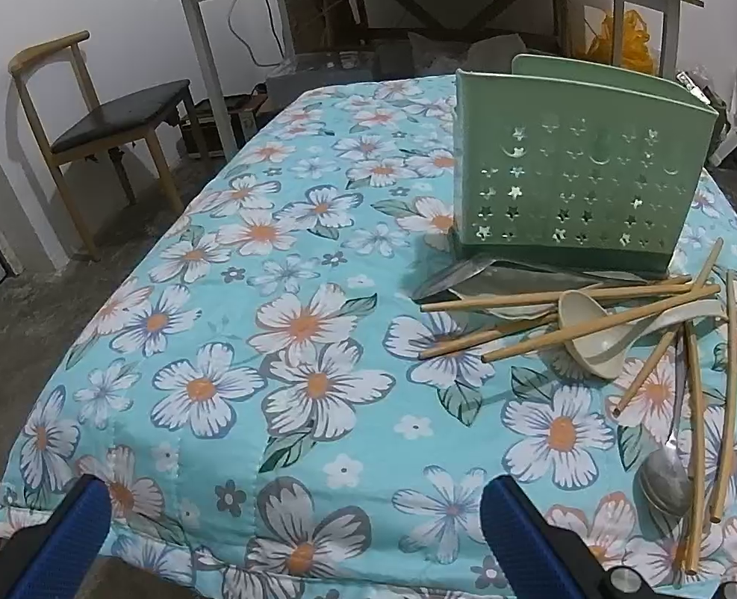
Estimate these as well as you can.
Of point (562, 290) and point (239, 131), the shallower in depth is point (562, 290).
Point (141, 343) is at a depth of 279 millimetres.
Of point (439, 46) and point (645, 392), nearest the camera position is point (645, 392).
